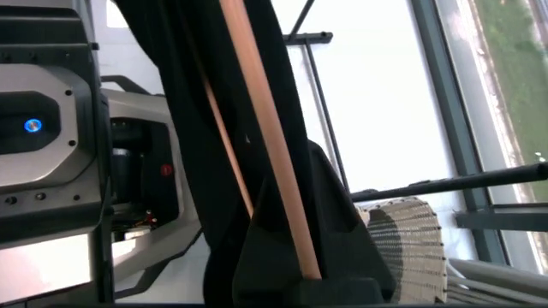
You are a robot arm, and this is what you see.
The z-distance from the camera to point (145, 114) is 0.702 meters.
